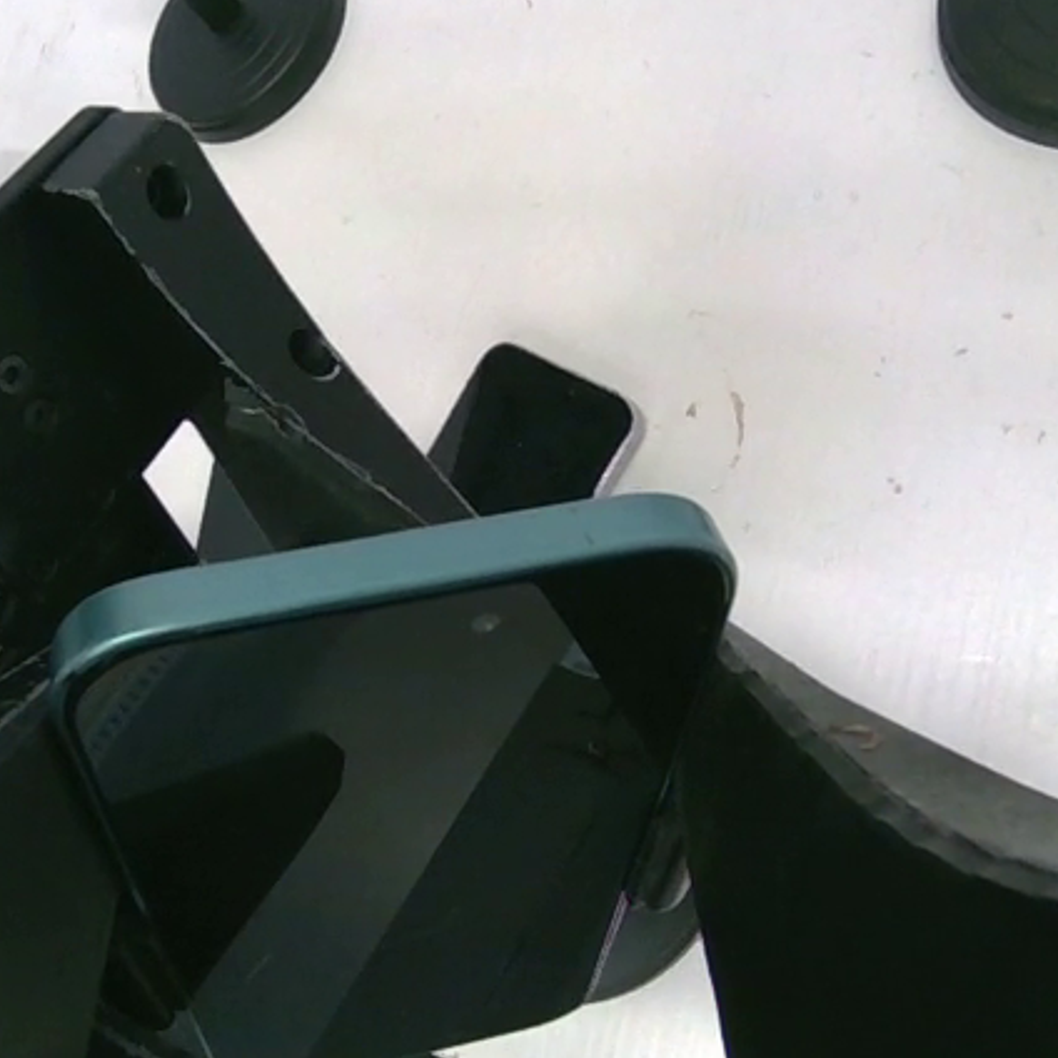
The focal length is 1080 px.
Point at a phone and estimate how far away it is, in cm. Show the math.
Location: (358, 744)
Endpoints: (115, 848), (670, 746)
Apparent size = √((670 − 115)² + (848 − 746)²) = 564 px
True size ≈ 6.5 cm
Depth = focal length × true size / apparent size = 1080 × 6.5 / 564 = 12.4 cm
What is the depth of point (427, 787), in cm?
12.4
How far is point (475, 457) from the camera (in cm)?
41.2
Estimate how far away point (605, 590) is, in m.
0.110
